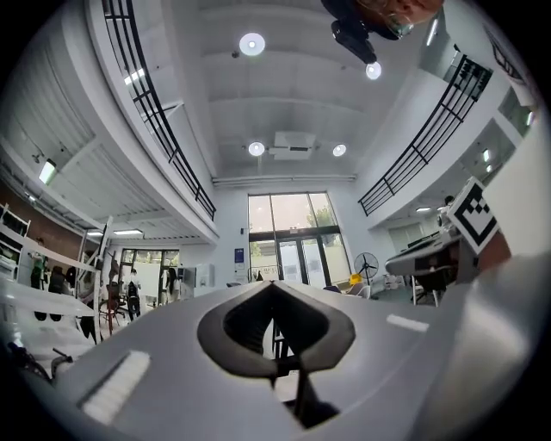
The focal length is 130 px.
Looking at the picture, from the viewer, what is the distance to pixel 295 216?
16.347 ft

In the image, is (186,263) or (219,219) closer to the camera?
(186,263)

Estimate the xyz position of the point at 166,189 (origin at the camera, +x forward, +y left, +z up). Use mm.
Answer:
(1705, 1702, 470)

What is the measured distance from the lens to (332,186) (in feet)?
18.07

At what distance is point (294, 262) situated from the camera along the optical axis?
13.899 feet

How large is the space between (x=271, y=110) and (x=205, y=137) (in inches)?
89.02

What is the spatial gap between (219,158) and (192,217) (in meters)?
3.24

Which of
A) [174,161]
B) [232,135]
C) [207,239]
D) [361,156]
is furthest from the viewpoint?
[361,156]

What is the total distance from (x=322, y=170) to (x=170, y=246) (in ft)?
22.34

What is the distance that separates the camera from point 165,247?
3.80m

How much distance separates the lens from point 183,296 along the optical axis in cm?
288.9

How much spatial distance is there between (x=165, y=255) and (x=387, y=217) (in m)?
8.03

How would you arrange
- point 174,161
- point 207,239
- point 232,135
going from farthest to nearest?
point 232,135 > point 207,239 > point 174,161

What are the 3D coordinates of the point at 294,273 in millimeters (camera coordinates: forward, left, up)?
(4085, -663, -1783)

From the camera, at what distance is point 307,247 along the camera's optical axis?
4500 millimetres

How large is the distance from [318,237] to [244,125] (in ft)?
15.53

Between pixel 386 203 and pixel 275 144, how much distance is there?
4.46 m

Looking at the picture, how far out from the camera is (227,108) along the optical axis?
321.3cm

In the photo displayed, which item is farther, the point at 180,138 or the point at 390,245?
the point at 390,245

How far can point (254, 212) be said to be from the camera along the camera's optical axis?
4.83 m

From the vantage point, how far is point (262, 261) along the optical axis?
4082 mm

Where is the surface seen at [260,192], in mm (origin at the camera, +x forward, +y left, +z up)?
(5097, 534, 1073)

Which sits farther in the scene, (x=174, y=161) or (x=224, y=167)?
(x=224, y=167)
